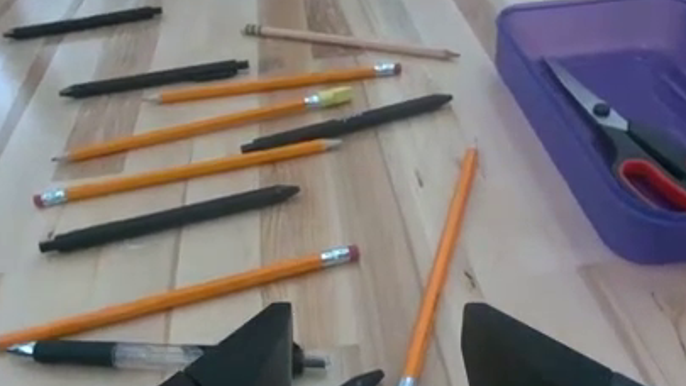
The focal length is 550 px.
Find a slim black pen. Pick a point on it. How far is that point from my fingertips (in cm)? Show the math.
Where the fingertips would meet: pixel (381, 322), depth: about 10.9 cm
Slim black pen: pixel (131, 227), depth: about 29.9 cm
Forward = object depth - fingertip depth = 29.9 - 10.9 = 19.0 cm
Right of the fingertips: about -11.8 cm
Down from the fingertips: about -1.9 cm
Distance = sqrt(forward^2 + right^2 + down^2) = sqrt(19.0^2 + (-11.8)^2 + (-1.9)^2) = 22.4 cm
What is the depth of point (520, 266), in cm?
26.8
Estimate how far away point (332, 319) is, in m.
0.255
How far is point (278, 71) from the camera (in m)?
0.419
